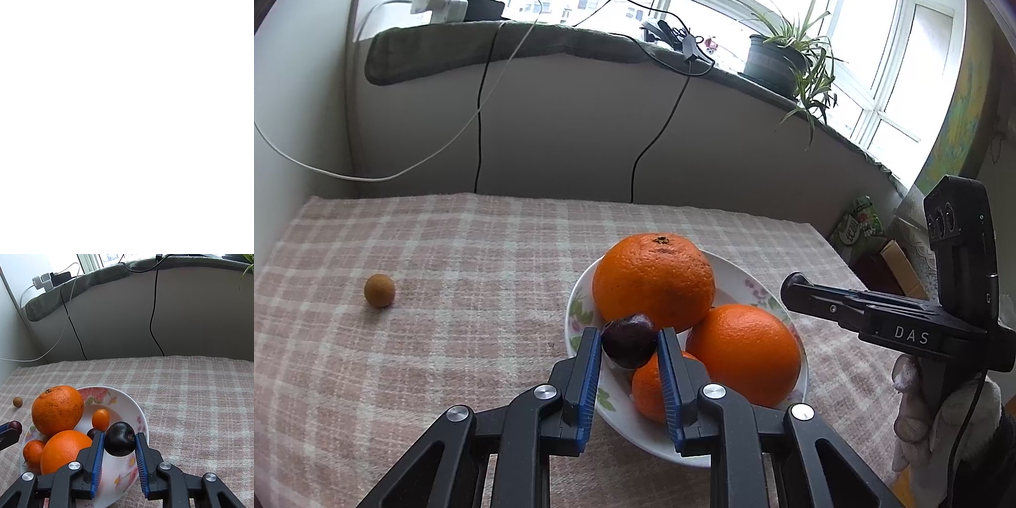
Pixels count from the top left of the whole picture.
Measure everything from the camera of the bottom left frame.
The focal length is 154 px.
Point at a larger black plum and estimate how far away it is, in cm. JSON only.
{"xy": [119, 439], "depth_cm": 10.7}
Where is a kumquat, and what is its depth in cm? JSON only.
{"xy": [100, 419], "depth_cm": 19.2}
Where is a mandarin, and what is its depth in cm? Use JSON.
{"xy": [33, 454], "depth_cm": 14.9}
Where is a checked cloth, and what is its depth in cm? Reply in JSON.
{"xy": [216, 402], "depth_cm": 18.5}
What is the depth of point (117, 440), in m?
0.107
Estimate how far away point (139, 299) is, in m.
0.306
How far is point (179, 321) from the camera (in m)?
0.314
